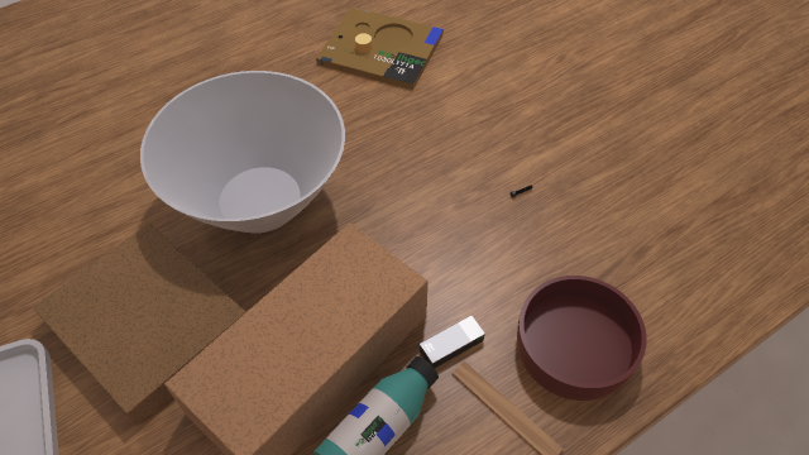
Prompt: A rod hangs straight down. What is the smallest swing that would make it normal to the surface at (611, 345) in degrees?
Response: 0

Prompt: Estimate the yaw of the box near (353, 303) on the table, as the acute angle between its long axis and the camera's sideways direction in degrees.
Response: 49

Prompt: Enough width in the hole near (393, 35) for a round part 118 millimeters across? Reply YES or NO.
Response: NO

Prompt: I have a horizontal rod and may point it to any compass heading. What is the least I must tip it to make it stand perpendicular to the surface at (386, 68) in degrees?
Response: 89

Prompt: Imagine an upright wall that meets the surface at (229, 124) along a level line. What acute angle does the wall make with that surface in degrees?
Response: 31

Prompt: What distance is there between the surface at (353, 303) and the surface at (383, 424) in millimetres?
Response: 114

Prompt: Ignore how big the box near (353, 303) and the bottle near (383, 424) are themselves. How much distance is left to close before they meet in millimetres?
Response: 21

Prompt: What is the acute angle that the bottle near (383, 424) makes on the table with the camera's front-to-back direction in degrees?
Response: 41

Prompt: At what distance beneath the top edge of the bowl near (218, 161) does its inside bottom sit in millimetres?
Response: 100

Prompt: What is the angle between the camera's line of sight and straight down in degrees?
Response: 36

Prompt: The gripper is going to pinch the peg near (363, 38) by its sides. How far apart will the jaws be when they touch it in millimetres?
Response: 23

